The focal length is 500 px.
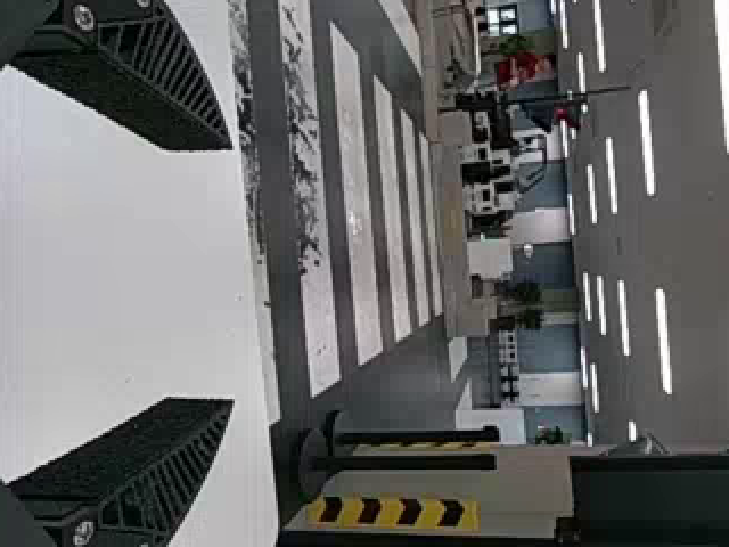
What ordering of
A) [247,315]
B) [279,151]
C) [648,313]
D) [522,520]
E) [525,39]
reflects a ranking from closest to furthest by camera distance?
[247,315], [522,520], [279,151], [648,313], [525,39]

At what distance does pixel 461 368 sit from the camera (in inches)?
298.41

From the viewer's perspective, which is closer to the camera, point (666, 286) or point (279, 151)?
point (279, 151)

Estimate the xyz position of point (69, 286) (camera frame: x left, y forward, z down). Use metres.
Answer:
(0.220, 0.389, 0.009)

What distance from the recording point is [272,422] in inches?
83.70

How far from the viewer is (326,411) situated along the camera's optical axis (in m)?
2.665

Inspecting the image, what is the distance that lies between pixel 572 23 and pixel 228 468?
39.485 ft

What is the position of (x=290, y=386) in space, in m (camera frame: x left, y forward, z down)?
(0.335, 2.317, 0.519)

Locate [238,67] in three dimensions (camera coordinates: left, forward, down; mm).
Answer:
(520, 2095, -858)

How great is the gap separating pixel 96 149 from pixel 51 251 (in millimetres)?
98

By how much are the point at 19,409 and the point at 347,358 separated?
2712mm

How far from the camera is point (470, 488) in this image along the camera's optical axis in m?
2.346

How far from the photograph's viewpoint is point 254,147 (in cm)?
217.3

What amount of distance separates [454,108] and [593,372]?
8.169 metres

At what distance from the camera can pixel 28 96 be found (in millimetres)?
372

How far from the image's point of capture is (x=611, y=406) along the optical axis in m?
9.421

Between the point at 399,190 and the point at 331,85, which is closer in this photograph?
the point at 331,85

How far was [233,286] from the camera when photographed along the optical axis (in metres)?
0.592

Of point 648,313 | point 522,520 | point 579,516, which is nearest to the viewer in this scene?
point 579,516

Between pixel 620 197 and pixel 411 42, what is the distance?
13.472 ft

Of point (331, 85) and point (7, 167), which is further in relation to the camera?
point (331, 85)

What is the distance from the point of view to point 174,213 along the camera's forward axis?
0.507m

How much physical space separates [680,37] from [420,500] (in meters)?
4.784
